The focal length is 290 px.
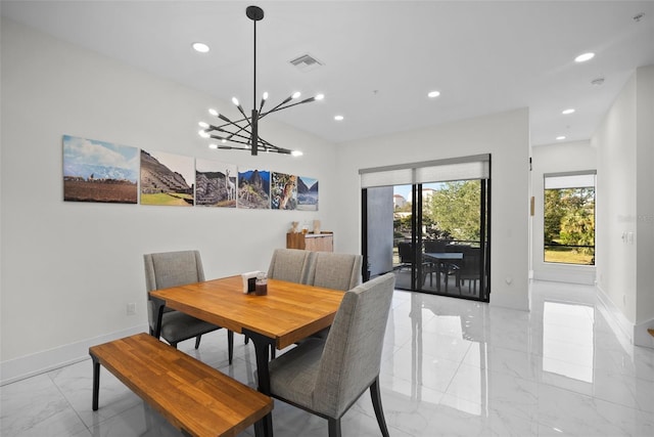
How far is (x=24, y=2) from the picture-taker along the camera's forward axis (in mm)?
2184

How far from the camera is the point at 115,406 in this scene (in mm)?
2047

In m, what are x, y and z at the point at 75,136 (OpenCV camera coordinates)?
(-2.36, -0.76, 2.69)

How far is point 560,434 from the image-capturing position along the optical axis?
1765 millimetres

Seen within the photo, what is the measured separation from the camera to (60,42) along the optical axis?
262 centimetres

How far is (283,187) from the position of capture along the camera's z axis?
15.8 feet

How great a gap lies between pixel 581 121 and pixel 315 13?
4.85 meters

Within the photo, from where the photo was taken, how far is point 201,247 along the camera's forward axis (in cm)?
367

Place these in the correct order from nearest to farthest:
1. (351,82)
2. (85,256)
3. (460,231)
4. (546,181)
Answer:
(85,256), (351,82), (460,231), (546,181)

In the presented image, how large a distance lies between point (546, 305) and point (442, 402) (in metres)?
3.47

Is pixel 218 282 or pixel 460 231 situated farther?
pixel 460 231

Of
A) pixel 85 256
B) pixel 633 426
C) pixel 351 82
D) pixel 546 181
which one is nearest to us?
pixel 633 426

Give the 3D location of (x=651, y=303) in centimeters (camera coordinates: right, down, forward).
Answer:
(343, 90, 304)

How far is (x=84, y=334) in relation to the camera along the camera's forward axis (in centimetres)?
276

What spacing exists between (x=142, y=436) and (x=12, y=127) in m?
2.62

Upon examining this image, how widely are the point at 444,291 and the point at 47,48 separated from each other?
230 inches

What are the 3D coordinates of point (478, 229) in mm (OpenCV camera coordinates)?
(2479, 184, 4699)

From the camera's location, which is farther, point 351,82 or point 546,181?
point 546,181

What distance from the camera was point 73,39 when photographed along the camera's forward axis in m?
2.63

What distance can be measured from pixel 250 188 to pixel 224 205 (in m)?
0.52

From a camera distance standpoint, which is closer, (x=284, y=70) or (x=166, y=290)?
(x=166, y=290)

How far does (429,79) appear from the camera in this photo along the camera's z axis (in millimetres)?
3344

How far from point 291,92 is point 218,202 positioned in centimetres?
172
